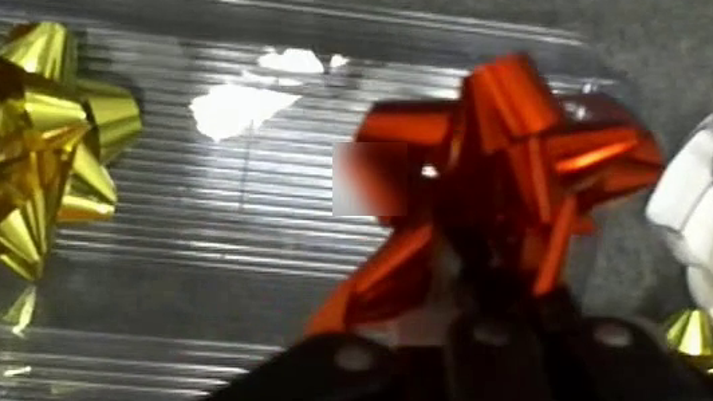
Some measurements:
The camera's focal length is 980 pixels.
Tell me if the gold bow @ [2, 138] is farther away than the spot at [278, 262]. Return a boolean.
false
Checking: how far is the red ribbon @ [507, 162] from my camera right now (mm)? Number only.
140
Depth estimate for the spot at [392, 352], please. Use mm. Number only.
124
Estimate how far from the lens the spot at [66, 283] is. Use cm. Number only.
27
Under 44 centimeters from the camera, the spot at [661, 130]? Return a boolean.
true
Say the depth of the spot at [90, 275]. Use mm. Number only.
274
